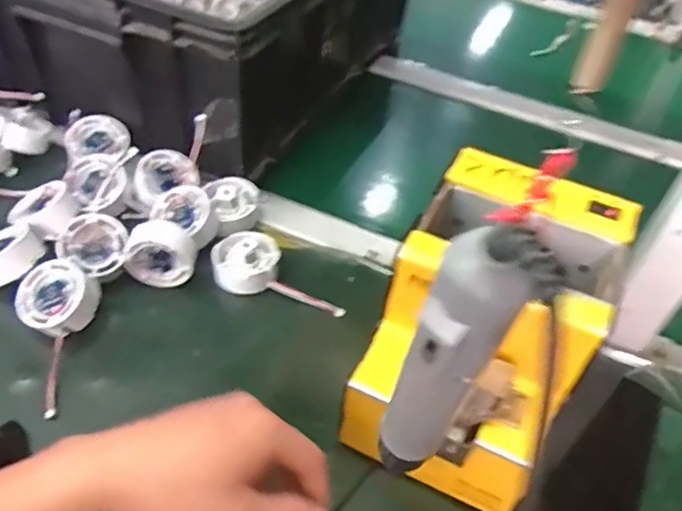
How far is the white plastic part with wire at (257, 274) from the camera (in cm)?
53.5
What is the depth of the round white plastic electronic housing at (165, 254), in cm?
52.5
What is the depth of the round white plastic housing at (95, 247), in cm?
51.8
